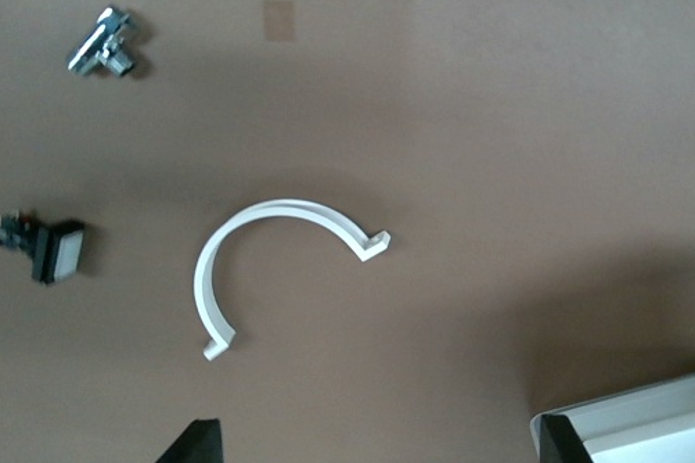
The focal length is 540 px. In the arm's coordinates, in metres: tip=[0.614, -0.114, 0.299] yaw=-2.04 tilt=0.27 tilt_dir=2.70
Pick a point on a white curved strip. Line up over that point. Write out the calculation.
White curved strip: at (366, 246)
Going straight down, the gripper lands at: (401, 172)
Error right in the image ~ -0.031 m
Error up in the image ~ -0.059 m
Image right, in the arm's axes = (cos(yaw), sin(yaw)) = (cos(-2.04), sin(-2.04)) = (-0.452, -0.892)
Image up, in the arm's axes = (-sin(yaw), cos(yaw)) = (0.892, -0.452)
Move = error right * image right + error up * image up = -0.031 * (-0.452, -0.892) + (-0.059) * (0.892, -0.452) = (-0.039, 0.054) m
Goal = tip + move = (0.614, -0.114) + (-0.039, 0.054) = (0.575, -0.060) m
Length of the move = sqrt((-0.039)**2 + 0.054**2) = 0.067 m
Already lined up (within 0.02 m)? 0.067 >= 0.02, so no
